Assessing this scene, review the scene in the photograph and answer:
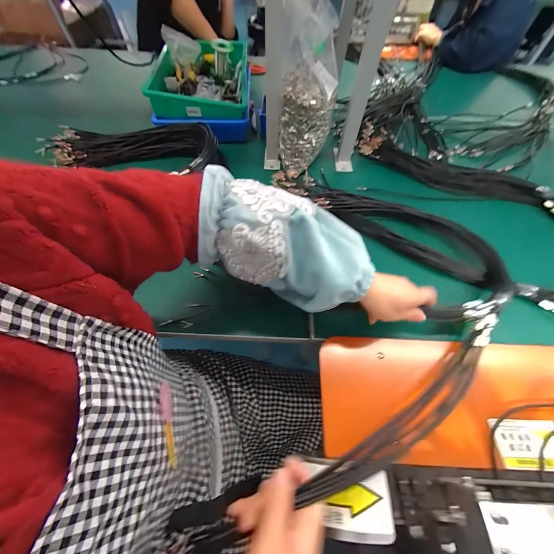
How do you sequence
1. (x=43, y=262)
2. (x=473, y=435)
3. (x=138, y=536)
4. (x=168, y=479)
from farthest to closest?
(x=473, y=435) → (x=168, y=479) → (x=138, y=536) → (x=43, y=262)

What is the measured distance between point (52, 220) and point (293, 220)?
20.8 centimetres

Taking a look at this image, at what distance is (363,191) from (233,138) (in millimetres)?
385

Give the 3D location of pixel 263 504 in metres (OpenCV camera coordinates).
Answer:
(-0.013, 0.216, 0.230)

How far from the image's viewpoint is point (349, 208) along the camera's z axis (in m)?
0.501

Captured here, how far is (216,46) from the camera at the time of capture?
0.706m

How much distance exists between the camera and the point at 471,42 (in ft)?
3.037

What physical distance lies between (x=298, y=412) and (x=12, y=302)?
0.465 metres

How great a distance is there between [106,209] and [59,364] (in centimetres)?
12.1

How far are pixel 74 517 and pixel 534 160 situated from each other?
3.416 feet

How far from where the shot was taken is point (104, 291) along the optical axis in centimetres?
20.0

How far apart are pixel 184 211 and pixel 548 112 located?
1.164 metres

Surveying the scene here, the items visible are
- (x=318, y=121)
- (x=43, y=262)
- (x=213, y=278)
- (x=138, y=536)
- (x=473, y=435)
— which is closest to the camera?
(x=43, y=262)

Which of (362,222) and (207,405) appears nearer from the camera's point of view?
(207,405)

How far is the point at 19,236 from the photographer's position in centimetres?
15.6

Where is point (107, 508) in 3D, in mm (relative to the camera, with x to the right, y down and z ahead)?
(-115, 156, 164)

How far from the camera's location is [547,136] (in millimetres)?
692

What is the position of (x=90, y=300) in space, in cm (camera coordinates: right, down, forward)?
(-14.7, 1.8, 19.1)

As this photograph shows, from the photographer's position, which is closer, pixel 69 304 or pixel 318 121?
pixel 69 304

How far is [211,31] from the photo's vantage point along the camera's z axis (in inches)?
39.53

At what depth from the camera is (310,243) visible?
0.281 meters

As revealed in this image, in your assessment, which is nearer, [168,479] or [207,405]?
[168,479]

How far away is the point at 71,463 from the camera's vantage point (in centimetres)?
14.6
